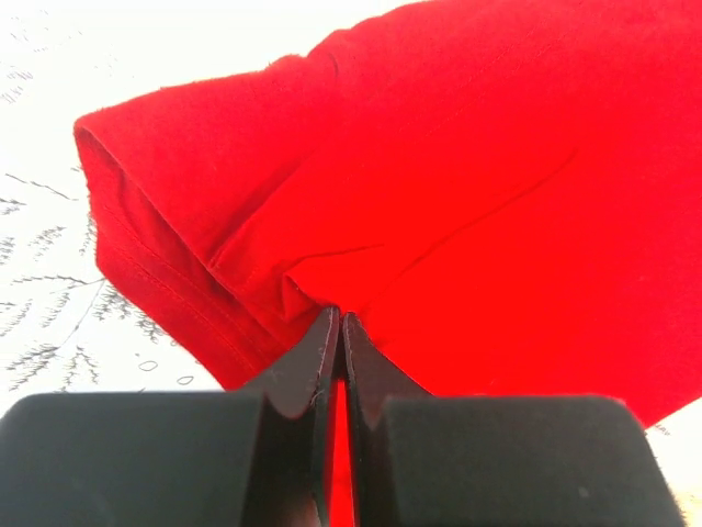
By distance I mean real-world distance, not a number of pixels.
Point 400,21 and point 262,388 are 13.5 cm apart.
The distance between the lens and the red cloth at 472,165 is 16.0 cm.
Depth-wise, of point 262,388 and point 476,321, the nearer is point 262,388.
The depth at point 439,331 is 17.5 cm.
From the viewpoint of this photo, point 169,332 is 15.8 cm away.
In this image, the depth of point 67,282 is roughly 15.8 cm.
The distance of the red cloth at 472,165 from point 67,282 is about 15.6 cm.
